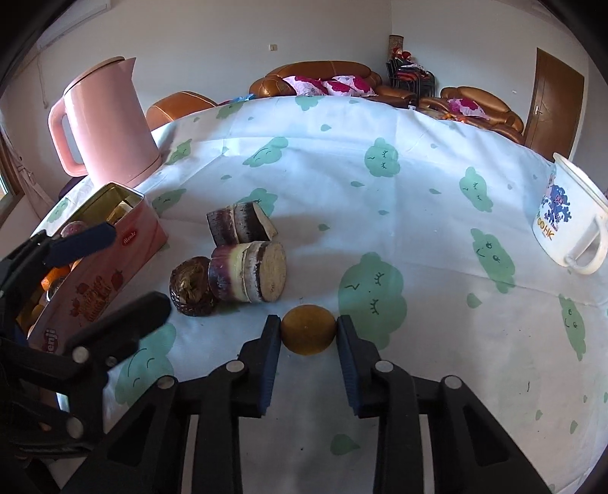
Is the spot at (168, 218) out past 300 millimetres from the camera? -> Nope
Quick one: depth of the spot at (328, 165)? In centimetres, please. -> 24.8 centimetres
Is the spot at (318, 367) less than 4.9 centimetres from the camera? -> Nope
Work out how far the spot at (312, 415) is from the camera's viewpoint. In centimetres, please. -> 9.7 centimetres
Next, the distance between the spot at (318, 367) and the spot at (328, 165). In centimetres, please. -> 21.3 centimetres
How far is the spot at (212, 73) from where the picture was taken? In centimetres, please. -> 165.7 centimetres
